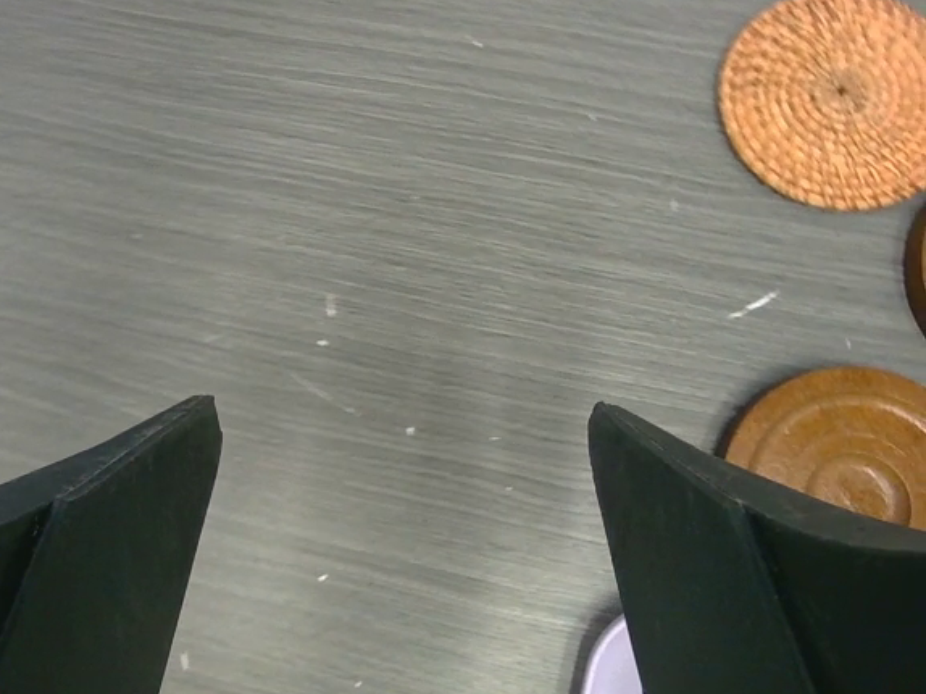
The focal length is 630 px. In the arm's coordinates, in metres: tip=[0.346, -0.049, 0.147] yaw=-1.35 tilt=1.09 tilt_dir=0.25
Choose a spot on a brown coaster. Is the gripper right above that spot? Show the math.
Brown coaster: pixel (825, 75)
Going straight down, the gripper lands at: (418, 444)
Offset right in the image: about 0.183 m
Offset up in the image: about 0.165 m
Image right, in the arm's axes = (cos(yaw), sin(yaw)) = (cos(-1.35), sin(-1.35)) = (0.219, -0.976)
Image up, in the arm's axes = (-sin(yaw), cos(yaw)) = (0.976, 0.219)
Move = offset right * image right + offset up * image up = 0.183 * (0.219, -0.976) + 0.165 * (0.976, 0.219) = (0.201, -0.142) m
Goal = tip + move = (0.346, -0.049) + (0.201, -0.142) = (0.547, -0.191) m
Length of the move = sqrt(0.201^2 + (-0.142)^2) = 0.246 m
Lined up (within 0.02 m)? 0.246 >= 0.02, so no
